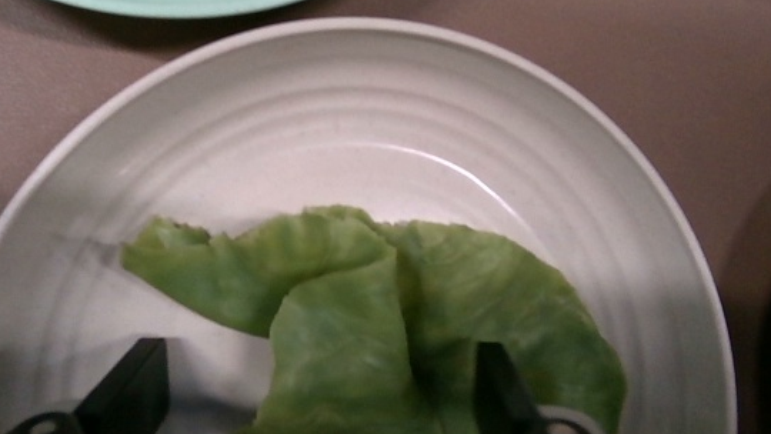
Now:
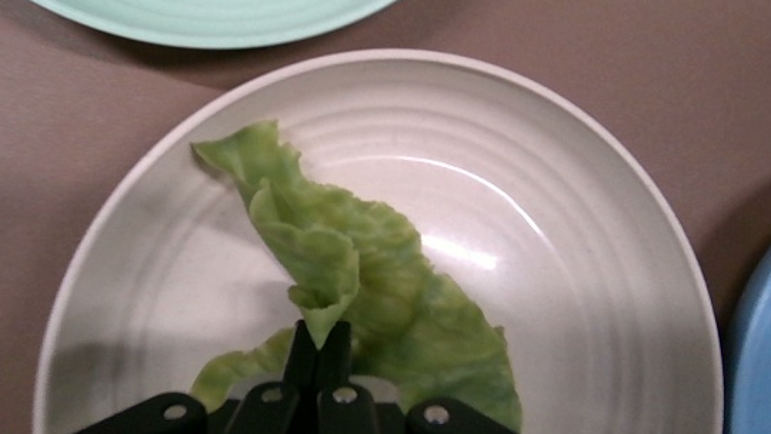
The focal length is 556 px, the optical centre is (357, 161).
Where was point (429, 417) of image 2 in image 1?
on the gripper
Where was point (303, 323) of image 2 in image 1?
on the gripper
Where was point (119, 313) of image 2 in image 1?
[106, 325]
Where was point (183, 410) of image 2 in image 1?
on the gripper
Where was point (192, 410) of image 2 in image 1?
on the gripper
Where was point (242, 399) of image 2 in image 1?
on the gripper
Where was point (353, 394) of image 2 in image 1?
on the gripper
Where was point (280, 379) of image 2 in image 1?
on the gripper
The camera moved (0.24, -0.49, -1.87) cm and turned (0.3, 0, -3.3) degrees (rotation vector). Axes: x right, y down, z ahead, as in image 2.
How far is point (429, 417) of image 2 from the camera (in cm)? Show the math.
Match in image 1: it moves with the camera, so can't triangulate
Depth by eye: about 10.9 cm
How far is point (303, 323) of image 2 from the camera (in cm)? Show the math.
Match in image 1: it moves with the camera, so can't triangulate
Depth by eye: about 15.7 cm
